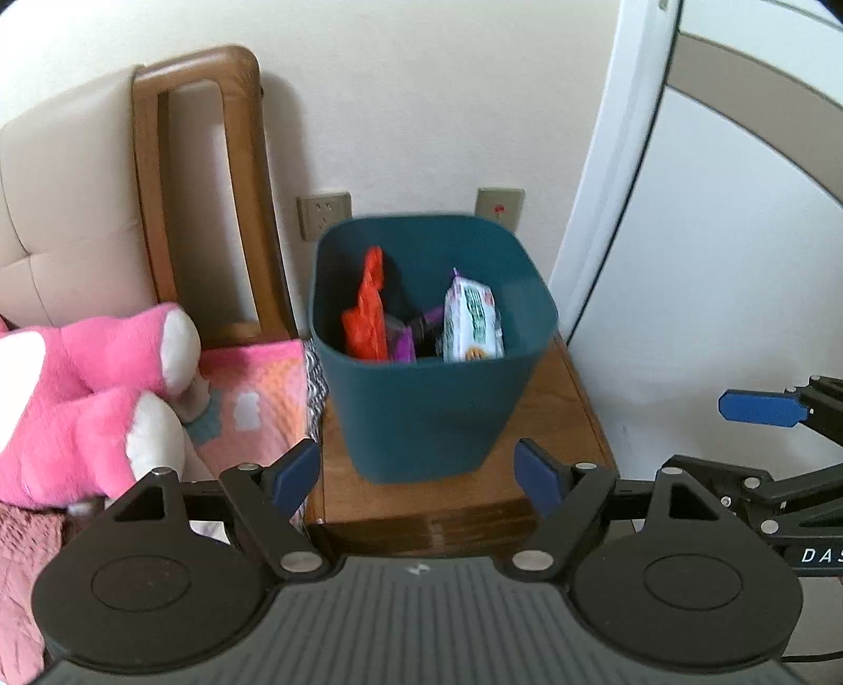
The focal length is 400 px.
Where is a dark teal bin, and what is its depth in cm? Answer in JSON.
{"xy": [428, 419], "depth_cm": 35.7}
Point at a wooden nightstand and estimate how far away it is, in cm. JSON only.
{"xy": [481, 512], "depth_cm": 54.8}
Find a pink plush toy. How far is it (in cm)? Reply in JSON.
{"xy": [89, 419], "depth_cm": 30.9}
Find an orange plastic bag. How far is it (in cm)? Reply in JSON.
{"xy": [364, 326], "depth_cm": 40.2}
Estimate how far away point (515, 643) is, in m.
0.041
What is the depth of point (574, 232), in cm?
69.3
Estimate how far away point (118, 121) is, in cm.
31.2
